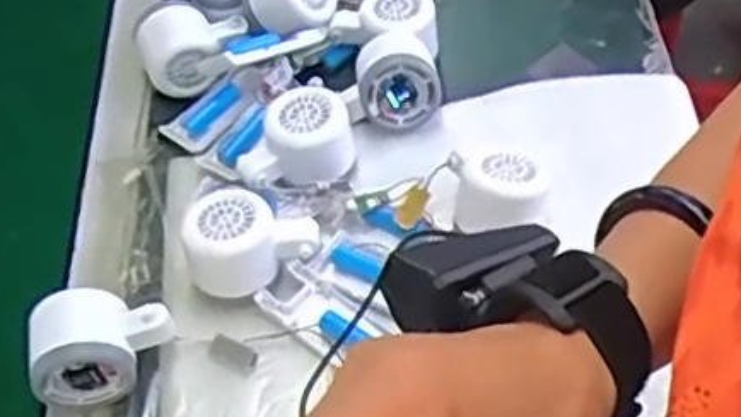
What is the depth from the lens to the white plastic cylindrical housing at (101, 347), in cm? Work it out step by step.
Edge pixels: (27, 334), (175, 334)
True span across the view: about 9.0 cm
Span in the image = 175 - 27 = 148 px
Focal length: about 990 px
Depth = focal length * true span / span in the image = 990 * 9.0 / 148 = 60.2 cm
